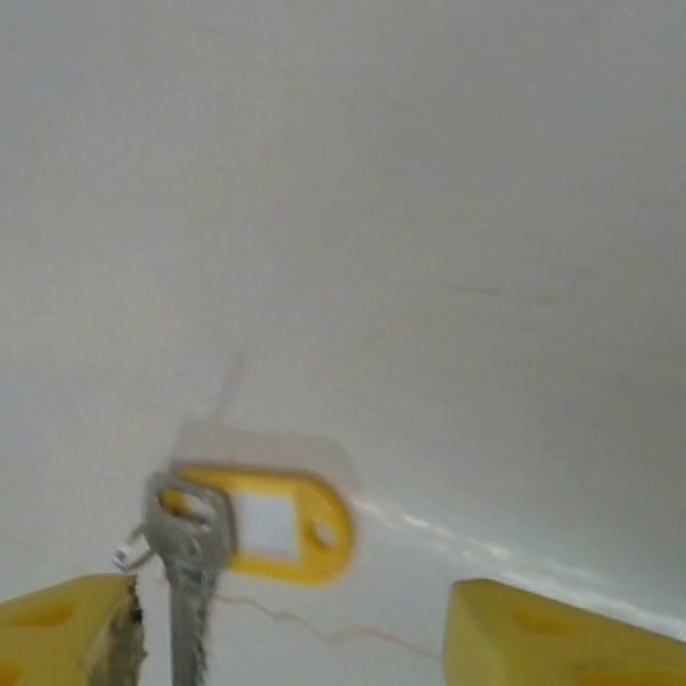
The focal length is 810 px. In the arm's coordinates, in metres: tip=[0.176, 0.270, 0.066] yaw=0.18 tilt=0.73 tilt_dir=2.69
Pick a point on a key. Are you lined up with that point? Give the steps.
Key: at (185, 594)
Spot straight below the gripper: (480, 510)
Offset right in the image ≈ -0.068 m
Offset up in the image ≈ -0.030 m
Image right, in the arm's axes = (cos(yaw), sin(yaw)) = (cos(0.18), sin(0.18)) = (0.984, 0.179)
Image up, in the arm's axes = (-sin(yaw), cos(yaw)) = (-0.179, 0.984)
Move = offset right × image right + offset up × image up = -0.068 × (0.984, 0.179) + (-0.030) × (-0.179, 0.984) = (-0.062, -0.042) m
New position = tip + move = (0.176, 0.270) + (-0.062, -0.042) = (0.114, 0.228) m
Length of the move = √((-0.062)² + (-0.042)²) = 0.075 m
Lined up (within 0.02 m)? 0.075 ≥ 0.02, so no
